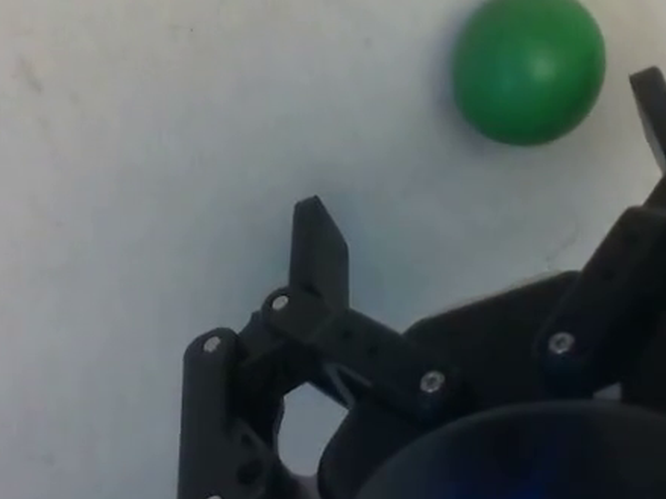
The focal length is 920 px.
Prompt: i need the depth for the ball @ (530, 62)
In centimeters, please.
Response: around 25.6 centimeters

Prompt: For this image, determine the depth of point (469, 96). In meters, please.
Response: around 0.268 meters

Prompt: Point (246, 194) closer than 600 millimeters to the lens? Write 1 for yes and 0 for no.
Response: 1

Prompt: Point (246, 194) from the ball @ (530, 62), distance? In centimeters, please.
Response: around 10.7 centimeters

